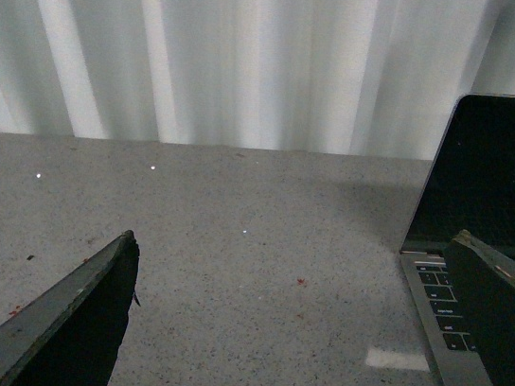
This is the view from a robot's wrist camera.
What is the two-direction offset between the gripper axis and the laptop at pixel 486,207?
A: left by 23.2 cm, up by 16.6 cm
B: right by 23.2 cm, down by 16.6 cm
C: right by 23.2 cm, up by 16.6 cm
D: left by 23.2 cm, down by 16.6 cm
B: right by 23.2 cm, down by 16.6 cm
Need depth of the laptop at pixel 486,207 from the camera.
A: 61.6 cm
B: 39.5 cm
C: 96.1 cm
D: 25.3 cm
B: 39.5 cm
